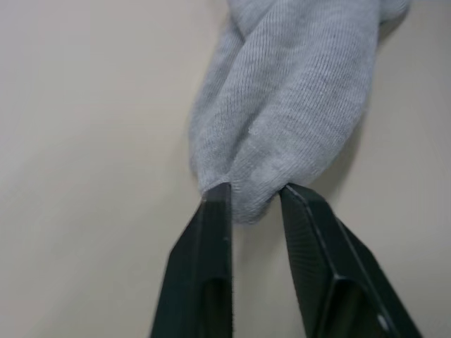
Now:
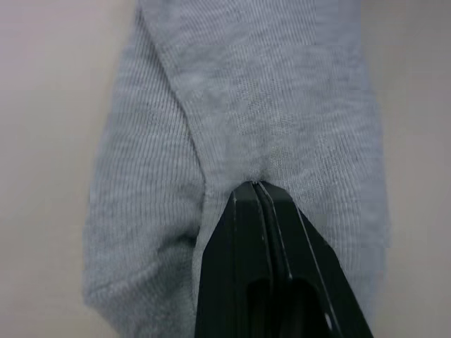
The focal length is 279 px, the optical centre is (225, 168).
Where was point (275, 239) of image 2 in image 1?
on the gripper
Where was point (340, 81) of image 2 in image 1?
out of view
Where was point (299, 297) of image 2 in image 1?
on the gripper
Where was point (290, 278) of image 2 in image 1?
on the gripper
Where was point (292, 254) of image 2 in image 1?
on the gripper
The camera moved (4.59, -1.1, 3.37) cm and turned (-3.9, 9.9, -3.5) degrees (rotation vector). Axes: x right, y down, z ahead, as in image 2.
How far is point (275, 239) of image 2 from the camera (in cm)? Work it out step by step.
Same point in image 1: it moves with the camera, so can't triangulate
Depth ~ 6.5 cm
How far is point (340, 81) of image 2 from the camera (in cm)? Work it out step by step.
Same point in image 1: out of view, so can't triangulate
Depth ~ 9.8 cm
